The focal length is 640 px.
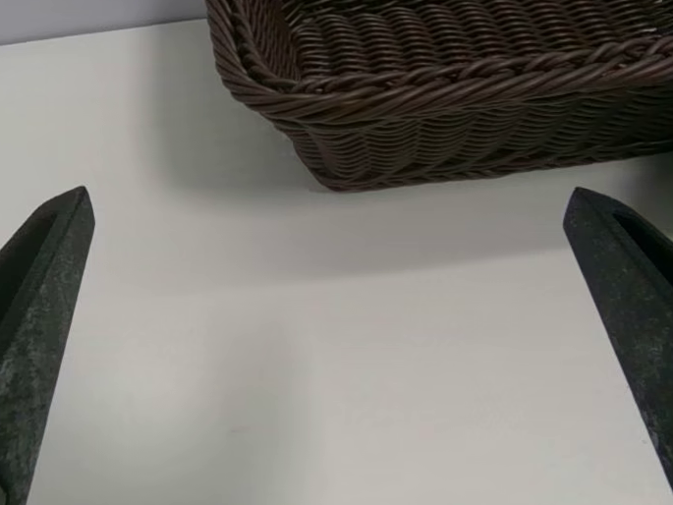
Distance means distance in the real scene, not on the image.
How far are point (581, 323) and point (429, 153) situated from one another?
9.8 centimetres

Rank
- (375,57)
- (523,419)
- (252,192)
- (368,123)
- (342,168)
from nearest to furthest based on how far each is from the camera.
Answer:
1. (368,123)
2. (523,419)
3. (342,168)
4. (252,192)
5. (375,57)

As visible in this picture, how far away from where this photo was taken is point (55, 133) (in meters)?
0.36

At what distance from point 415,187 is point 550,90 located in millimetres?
105

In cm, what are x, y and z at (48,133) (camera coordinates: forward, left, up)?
(35.6, 17.0, 7.1)

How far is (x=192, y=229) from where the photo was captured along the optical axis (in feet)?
1.04

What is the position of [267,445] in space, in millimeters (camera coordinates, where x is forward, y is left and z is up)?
(259, 29, -78)

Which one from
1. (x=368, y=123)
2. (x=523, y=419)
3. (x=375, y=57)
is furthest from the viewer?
(x=375, y=57)

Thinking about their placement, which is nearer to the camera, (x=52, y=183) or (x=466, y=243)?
(x=466, y=243)

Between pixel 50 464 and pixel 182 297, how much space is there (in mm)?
91

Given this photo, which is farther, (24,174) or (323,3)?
(323,3)

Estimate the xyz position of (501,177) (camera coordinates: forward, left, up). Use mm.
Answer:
(328, -82, 38)

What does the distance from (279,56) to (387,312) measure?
0.14 metres

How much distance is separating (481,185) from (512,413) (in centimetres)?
11.5

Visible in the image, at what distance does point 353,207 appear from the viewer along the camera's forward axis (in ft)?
1.05

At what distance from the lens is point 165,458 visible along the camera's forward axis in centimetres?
25.7

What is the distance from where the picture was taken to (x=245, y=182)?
331mm

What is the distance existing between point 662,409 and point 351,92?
0.16m

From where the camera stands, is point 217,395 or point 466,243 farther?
point 466,243

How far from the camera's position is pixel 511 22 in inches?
14.98

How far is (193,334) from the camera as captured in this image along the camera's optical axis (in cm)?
28.6

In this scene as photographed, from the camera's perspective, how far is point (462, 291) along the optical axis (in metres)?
0.29

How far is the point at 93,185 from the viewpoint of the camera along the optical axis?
13.14 inches
